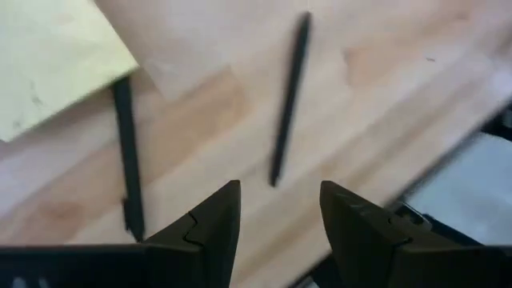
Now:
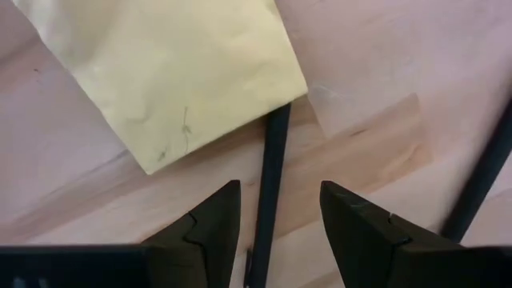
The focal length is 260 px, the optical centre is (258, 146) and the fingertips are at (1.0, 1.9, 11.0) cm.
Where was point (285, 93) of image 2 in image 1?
[119, 68]
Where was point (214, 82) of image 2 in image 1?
[53, 61]
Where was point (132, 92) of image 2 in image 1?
out of view
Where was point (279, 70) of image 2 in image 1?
[110, 52]
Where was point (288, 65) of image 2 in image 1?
[118, 48]
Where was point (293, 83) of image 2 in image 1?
[125, 62]
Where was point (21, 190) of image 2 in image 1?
out of view
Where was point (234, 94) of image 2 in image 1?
[74, 71]
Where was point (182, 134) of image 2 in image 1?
[33, 104]
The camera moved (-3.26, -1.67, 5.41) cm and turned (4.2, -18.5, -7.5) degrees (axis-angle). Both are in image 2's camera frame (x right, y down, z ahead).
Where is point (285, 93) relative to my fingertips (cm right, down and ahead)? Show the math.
Same point in image 1: (119, 68)
Lens distortion: small
With the camera's turn undone = (119, 68) rotated by (-4.2, 18.5, 7.5) degrees = (224, 85)
Shift in x = 224 - 285 = -61 px
Pixels from centre = 224 - 258 = -34 px
Depth = (focal length · move right - pixels from centre · move ahead) / shift = (260 · (-3.26) - (-34) · 5.41) / (-61) = (-847.6 - (-183.94)) / (-61) = -663.66 / (-61) = 10.9 cm
Right of the camera = (x - centre x) · depth / focal length = (285 - 258) · 10.9 / 260 = 1.1 cm
Down from the camera = (y - centre y) · depth / focal length = (93 - 146) · 10.9 / 260 = -2.2 cm
Offset = (right, down, depth) - fingertips = (1.1, -2.2, 10.9) - (1.0, 1.9, 11.0) = (0.1, -4.1, -0.1) cm
Between the fingers? no
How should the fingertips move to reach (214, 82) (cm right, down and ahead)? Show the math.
Same point in image 1: (53, 61)
Lens distortion: small
With the camera's turn undone = (53, 61) rotated by (-4.2, 18.5, 7.5) degrees = (176, 77)
Shift in x = 176 - 214 = -38 px
Pixels from centre = 176 - 258 = -82 px
Depth = (focal length · move right - pixels from centre · move ahead) / shift = (260 · (-3.26) - (-82) · 5.41) / (-38) = (-847.6 - (-443.62)) / (-38) = -403.98 / (-38) = 10.6 cm
Right of the camera = (x - centre x) · depth / focal length = (214 - 258) · 10.6 / 260 = -1.8 cm
Down from the camera = (y - centre y) · depth / focal length = (82 - 146) · 10.6 / 260 = -2.6 cm
Offset = (right, down, depth) - fingertips = (-1.8, -2.6, 10.6) - (1.0, 1.9, 11.0) = (-2.8, -4.5, -0.4) cm
Between the fingers? no
